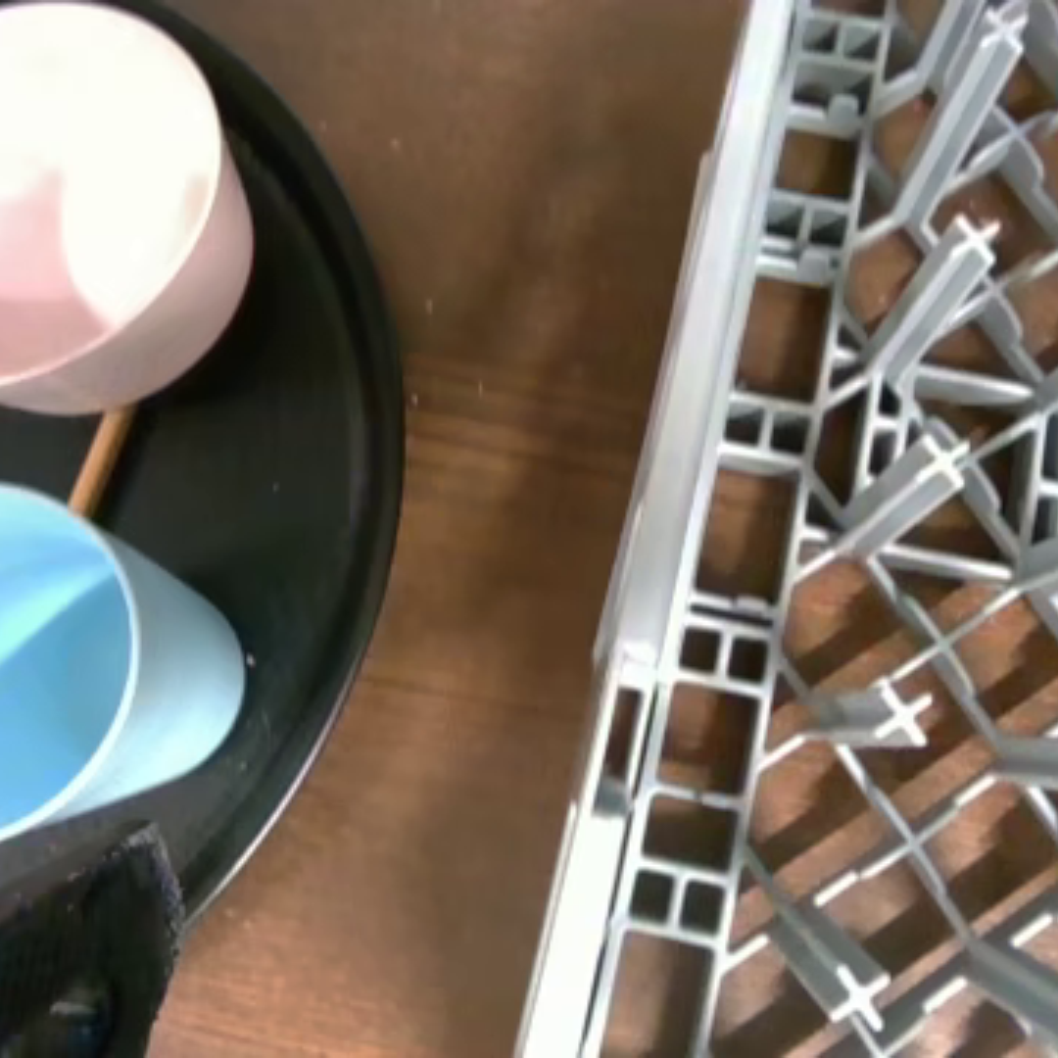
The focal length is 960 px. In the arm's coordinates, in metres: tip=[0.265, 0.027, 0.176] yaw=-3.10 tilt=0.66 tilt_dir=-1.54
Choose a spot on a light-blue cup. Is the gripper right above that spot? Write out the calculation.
Light-blue cup: pixel (7, 674)
Going straight down, the gripper lands at: (622, 817)
Error right in the picture ≈ -0.170 m
Error up in the picture ≈ 0.031 m
Picture right, in the arm's axes = (cos(yaw), sin(yaw)) = (cos(-3.10), sin(-3.10)) = (-0.999, -0.042)
Picture up, in the arm's axes = (-sin(yaw), cos(yaw)) = (0.042, -0.999)
Move = error right · picture right + error up · picture up = -0.170 · (-0.999, -0.042) + 0.031 · (0.042, -0.999) = (0.171, -0.024) m
Goal = tip + move = (0.265, 0.027) + (0.171, -0.024) = (0.436, 0.003) m
Length of the move = √(0.171² + (-0.024)²) = 0.173 m
Lined up (within 0.02 m)? 0.173 ≥ 0.02, so no
